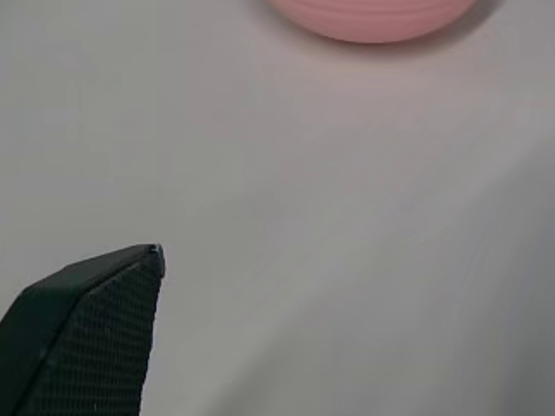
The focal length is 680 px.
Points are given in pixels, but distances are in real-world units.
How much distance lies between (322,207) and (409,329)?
5.8 cm

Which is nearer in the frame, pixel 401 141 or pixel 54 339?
pixel 54 339

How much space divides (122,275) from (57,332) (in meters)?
0.017

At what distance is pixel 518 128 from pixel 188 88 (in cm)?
14.1

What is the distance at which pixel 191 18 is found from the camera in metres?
0.335

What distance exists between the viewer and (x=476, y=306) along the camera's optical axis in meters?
0.216

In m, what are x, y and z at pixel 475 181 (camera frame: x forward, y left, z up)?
(0.255, -0.076, 0.010)

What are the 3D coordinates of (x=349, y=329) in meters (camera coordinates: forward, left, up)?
(0.211, -0.023, -0.038)

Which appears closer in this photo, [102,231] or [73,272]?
[73,272]

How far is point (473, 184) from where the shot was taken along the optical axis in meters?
0.253

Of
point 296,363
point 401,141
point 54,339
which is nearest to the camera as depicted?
point 54,339

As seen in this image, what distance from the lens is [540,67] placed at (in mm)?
303

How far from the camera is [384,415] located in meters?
0.191

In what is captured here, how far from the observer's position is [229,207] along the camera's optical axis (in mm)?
248

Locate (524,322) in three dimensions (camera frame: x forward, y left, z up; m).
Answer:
(0.211, -0.079, -0.037)

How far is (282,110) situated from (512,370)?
0.141 m

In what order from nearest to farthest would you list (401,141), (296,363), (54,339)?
1. (54,339)
2. (296,363)
3. (401,141)

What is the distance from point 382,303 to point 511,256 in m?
0.050

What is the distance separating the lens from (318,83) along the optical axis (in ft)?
0.971

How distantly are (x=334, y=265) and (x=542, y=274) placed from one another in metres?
0.071

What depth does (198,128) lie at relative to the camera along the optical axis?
0.278 m

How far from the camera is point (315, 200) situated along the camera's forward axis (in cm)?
24.9
